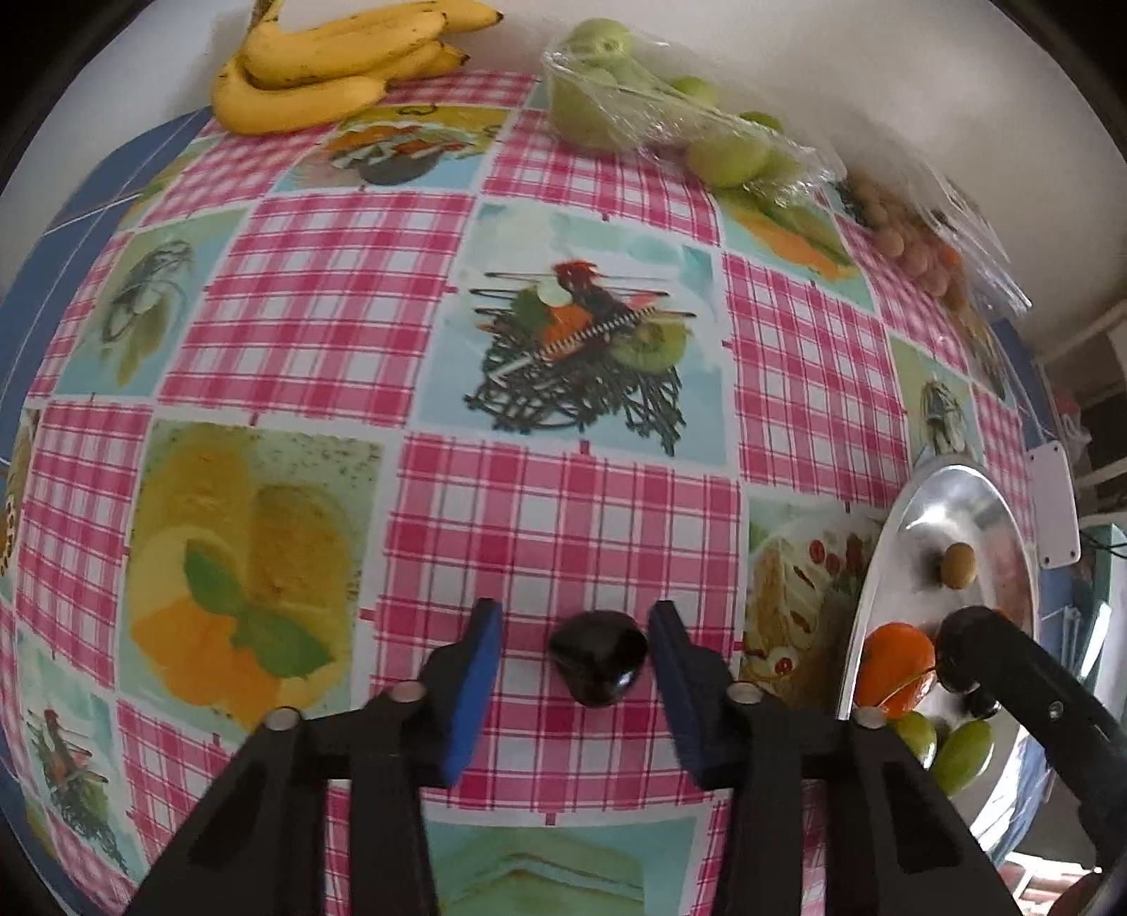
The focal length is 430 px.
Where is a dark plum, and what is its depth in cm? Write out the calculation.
Pixel: (599, 655)
Endpoints: (561, 678), (641, 629)
Span in pixels = √((641 − 561)² + (678 − 629)²) = 94 px
Real span ≈ 2.7 cm
Depth = focal length × real span ÷ span in pixels = 430 × 2.7 ÷ 94 = 12.4 cm
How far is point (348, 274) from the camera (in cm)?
14.9
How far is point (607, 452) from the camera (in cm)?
15.2
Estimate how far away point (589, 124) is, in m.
0.17
